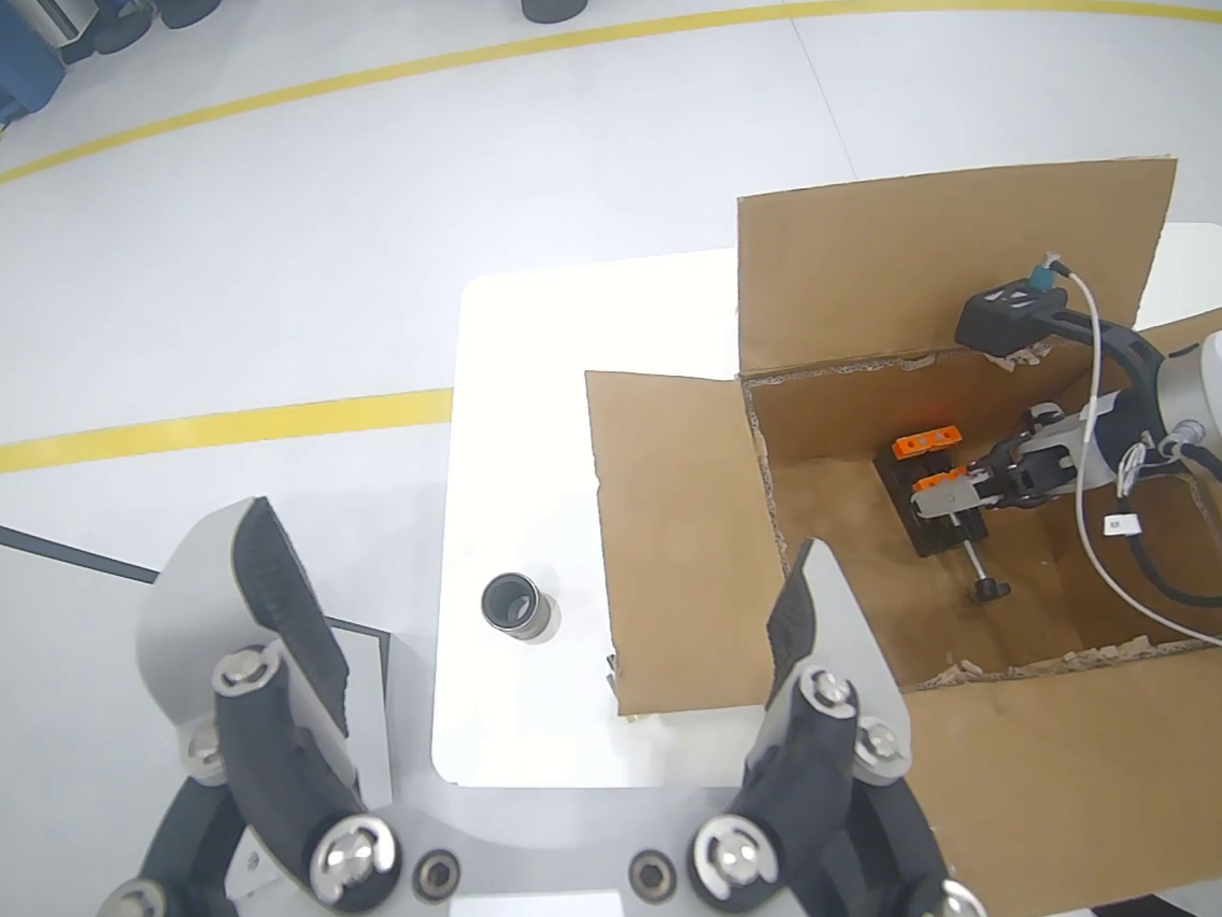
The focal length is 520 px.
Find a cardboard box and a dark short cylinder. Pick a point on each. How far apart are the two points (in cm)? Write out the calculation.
Cardboard box: at (1074, 772), depth ≈ 25.5 cm
Dark short cylinder: at (514, 606), depth ≈ 44.4 cm
Gap across the image ≈ 32.1 cm
Depth gap = 44.4 − 25.5 = 18.9 cm
Straight-line distance = √(gap across the image² + depth gap²) = √(32.1² + 18.9²) = 37.3 cm
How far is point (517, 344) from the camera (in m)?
0.616
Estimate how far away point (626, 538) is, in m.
0.319
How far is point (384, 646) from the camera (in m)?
1.115
